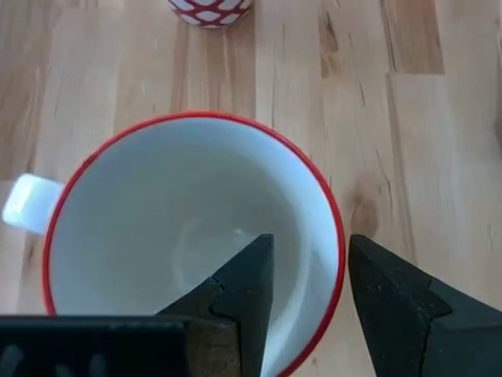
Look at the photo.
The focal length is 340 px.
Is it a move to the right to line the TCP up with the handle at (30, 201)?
no

